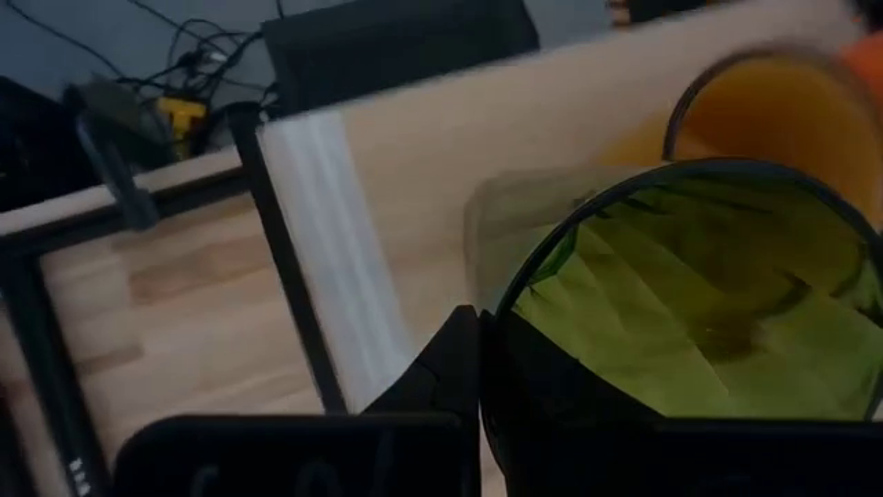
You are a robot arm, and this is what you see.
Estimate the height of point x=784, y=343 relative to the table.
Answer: 5.6 inches.
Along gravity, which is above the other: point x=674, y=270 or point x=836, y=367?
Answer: Point x=836, y=367.
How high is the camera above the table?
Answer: 10.2 inches.
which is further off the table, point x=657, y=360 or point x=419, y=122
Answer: Point x=657, y=360.
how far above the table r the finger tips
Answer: 6.0 inches.
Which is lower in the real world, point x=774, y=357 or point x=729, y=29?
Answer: Point x=729, y=29.
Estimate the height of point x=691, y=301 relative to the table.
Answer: 5.0 inches.
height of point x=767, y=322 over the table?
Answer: 5.5 inches.
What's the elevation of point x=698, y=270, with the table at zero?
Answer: 5.1 inches.
